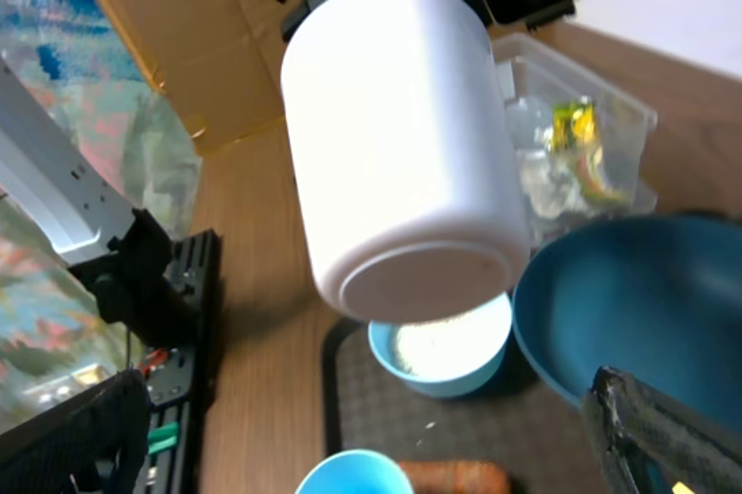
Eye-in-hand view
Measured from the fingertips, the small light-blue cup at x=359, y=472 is 8.3 in away.
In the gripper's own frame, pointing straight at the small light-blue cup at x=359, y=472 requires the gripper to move down.
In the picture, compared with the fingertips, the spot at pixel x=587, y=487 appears lower.
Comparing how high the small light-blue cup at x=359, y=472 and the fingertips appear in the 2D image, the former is lower.
